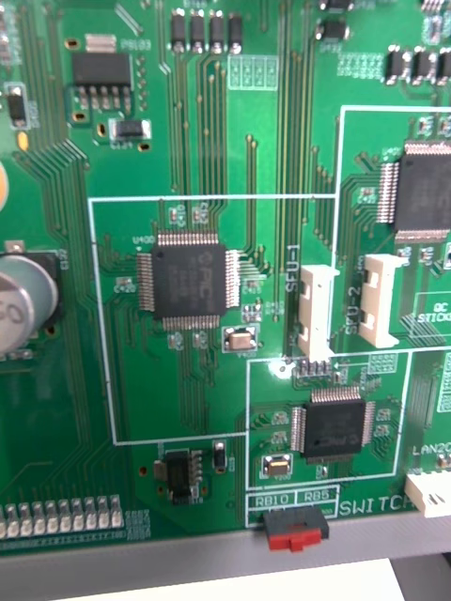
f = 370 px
1. Check whether the distance from the camera to pixel <391, 450> is below 9 cm.
Yes
2. Is it more than 4 cm from the camera to pixel <183, 572>?
Yes
3. Depth reading at pixel <418, 309>? Reply in plain English.
Around 5.6 cm.
4. How far does pixel <222, 439> lie from the point of view of this shot? Reply in plain English.
Its depth is about 5.9 cm.
